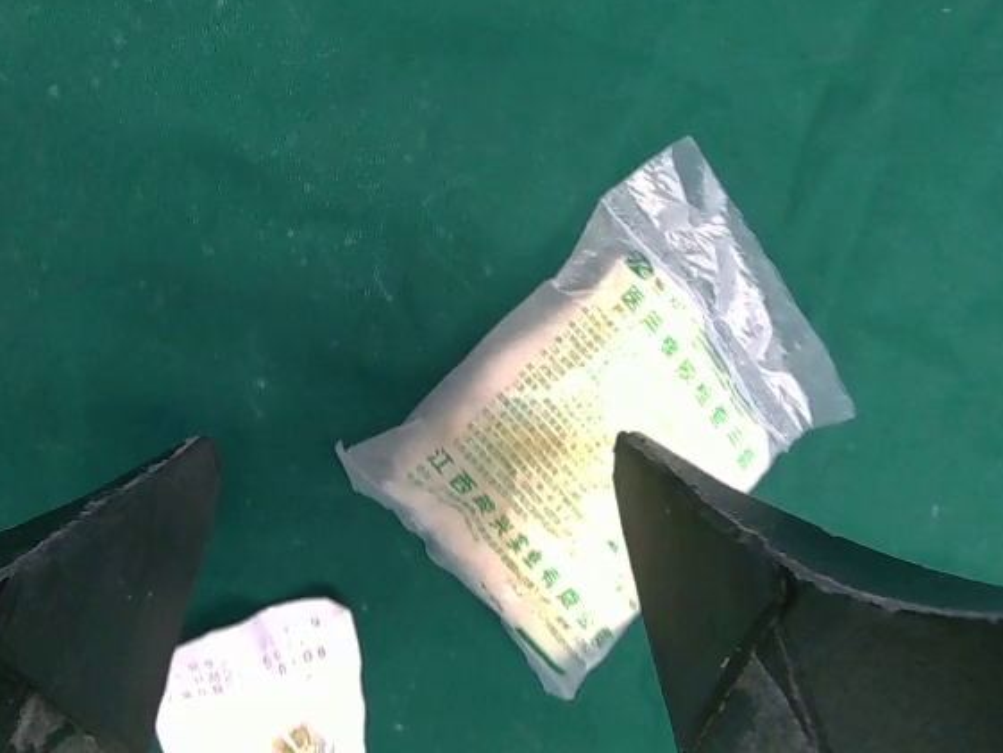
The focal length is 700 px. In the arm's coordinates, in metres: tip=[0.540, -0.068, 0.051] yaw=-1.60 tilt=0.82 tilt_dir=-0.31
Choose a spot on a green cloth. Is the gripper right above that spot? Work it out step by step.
Green cloth: at (226, 158)
Spot straight below the gripper: (400, 430)
Offset right in the picture ≈ -0.038 m
Offset up in the picture ≈ 0.063 m
Picture right, in the arm's axes = (cos(yaw), sin(yaw)) = (cos(-1.60), sin(-1.60)) = (-0.029, -1.000)
Picture up, in the arm's axes = (-sin(yaw), cos(yaw)) = (1.000, -0.029)
Move = offset right × picture right + offset up × picture up = -0.038 × (-0.029, -1.000) + 0.063 × (1.000, -0.029) = (0.064, 0.036) m
Goal = tip + move = (0.540, -0.068) + (0.064, 0.036) = (0.604, -0.032) m
Length of the move = √(0.064² + 0.036²) = 0.073 m
Lined up (within 0.02 m)? 0.073 ≥ 0.02, so no
